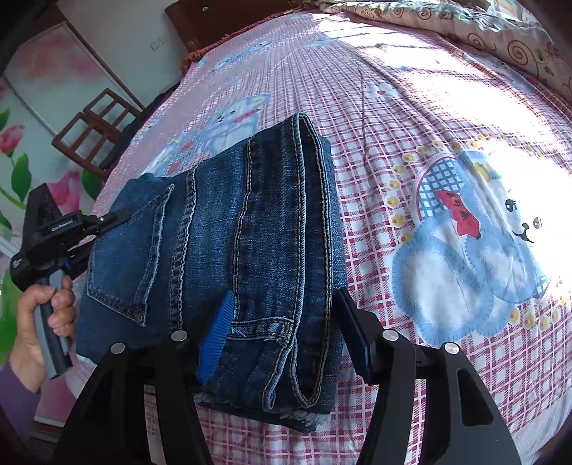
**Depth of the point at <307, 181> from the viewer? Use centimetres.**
12.8

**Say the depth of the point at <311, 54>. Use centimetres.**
34.9

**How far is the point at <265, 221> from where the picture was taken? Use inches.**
5.0

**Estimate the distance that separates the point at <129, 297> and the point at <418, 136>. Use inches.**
11.1

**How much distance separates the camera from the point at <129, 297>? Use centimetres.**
14.6

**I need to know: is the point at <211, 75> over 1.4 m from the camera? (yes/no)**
No.

